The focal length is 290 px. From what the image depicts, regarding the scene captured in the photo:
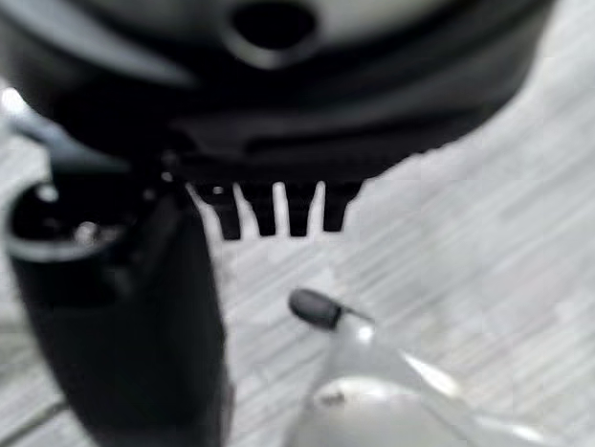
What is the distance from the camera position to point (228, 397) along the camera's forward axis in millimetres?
101

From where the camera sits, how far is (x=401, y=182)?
65.4cm

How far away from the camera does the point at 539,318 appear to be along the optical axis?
57.2cm

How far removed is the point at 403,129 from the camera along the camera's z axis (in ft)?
0.184

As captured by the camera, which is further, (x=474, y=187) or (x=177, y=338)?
(x=474, y=187)

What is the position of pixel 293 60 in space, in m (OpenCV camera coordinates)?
(-0.001, -0.025, 0.045)

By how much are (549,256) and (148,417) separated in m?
0.754

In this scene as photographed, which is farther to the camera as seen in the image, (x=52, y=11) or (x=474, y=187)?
(x=474, y=187)

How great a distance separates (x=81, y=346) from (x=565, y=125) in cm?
87.0

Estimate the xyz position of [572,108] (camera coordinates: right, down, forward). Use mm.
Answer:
(593, -247, 626)

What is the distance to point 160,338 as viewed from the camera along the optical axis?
6.1cm

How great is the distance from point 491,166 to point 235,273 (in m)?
0.621

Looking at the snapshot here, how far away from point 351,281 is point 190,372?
587 millimetres

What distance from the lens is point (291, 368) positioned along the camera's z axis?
24.37 inches

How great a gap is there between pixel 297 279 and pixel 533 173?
0.553 metres

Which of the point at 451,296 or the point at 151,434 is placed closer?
the point at 151,434

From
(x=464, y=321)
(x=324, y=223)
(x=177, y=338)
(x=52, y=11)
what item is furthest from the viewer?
(x=464, y=321)

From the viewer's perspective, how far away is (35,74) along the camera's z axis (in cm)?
4.4

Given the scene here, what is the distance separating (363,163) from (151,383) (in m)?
0.069

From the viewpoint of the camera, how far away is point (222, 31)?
0.141 ft

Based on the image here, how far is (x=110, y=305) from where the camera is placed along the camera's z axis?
52 mm

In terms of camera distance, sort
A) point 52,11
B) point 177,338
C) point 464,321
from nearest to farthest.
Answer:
point 52,11, point 177,338, point 464,321

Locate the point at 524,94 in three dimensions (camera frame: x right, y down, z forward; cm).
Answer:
(50.4, -28.6, 65.1)
